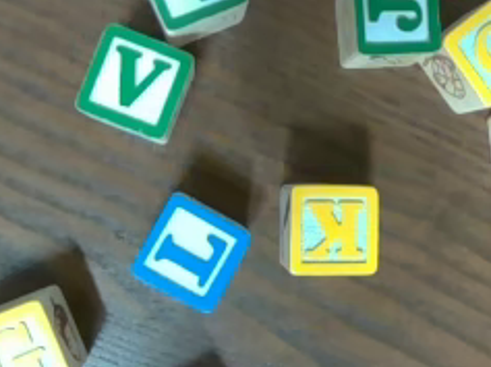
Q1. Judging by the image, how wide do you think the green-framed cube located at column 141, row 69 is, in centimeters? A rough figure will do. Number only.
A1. 3

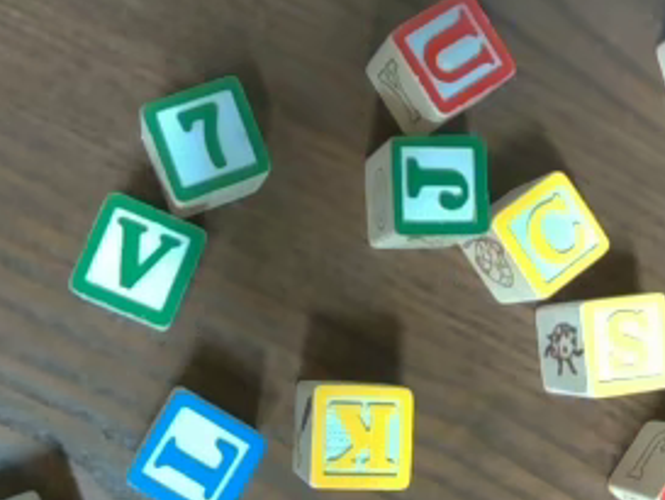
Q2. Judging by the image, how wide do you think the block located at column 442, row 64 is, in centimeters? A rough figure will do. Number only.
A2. 4

